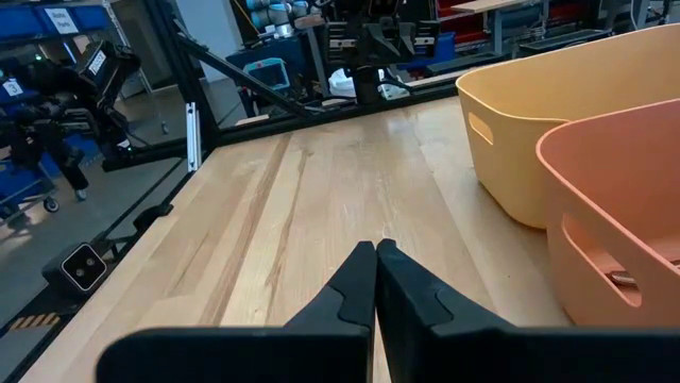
Q: Which is closer to where the photo was taken from, the surface at (17, 317) or the surface at (491, 238)?
A: surface at (491, 238)
Q: Work out how far the surface at (6, 266) is from the camera's viewpoint. Answer in feet. Number only.
A: 8.2
Q: Range to the surface at (517, 318)? Answer in feet. Number only.
A: 0.8
Q: Give an estimate of the distance between the surface at (491, 238) and the surface at (17, 317). Answer in feet. Number only.
A: 8.7
Q: Under 6 ft from the camera, the surface at (452, 48)? Reply YES or NO.
A: NO
Q: Of the surface at (38, 132) and the surface at (538, 21), which lies nearer to the camera?
A: surface at (38, 132)
Q: how far is it the surface at (452, 48) to the surface at (6, 266)
Answer in feet. Number only.
A: 13.2
